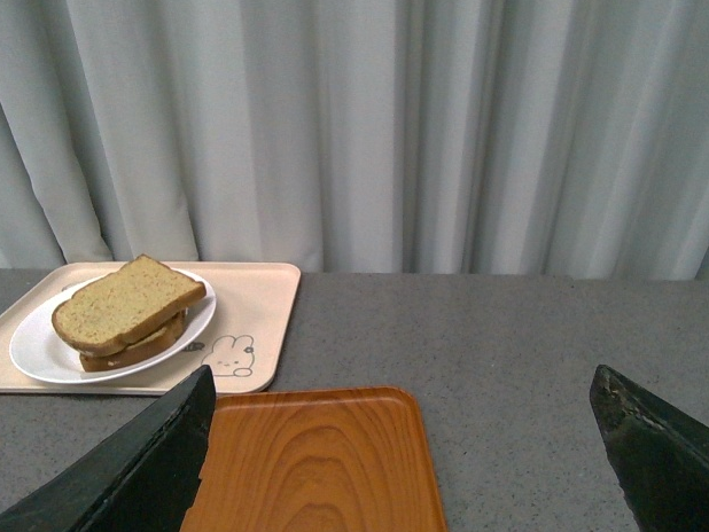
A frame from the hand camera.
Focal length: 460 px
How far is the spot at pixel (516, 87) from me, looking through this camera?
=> roughly 59.2 cm
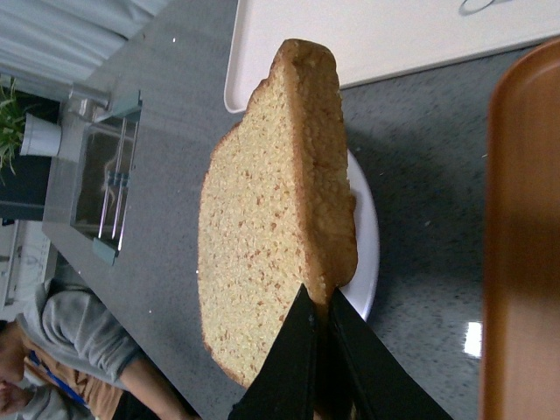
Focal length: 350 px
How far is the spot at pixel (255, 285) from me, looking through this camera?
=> roughly 13.2 cm
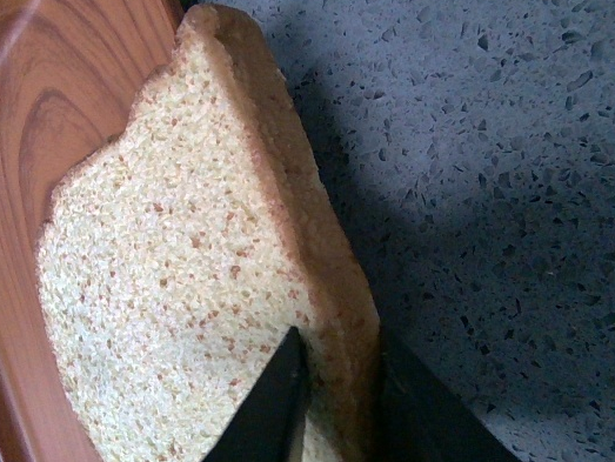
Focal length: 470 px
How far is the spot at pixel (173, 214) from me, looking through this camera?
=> roughly 11.3 cm
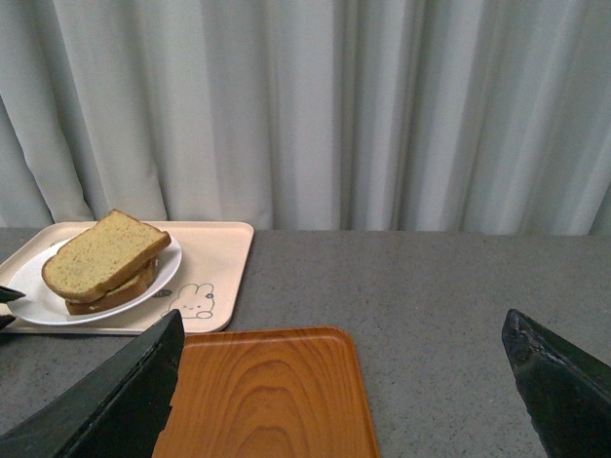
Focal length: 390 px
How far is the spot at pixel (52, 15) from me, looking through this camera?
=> roughly 54.3 cm
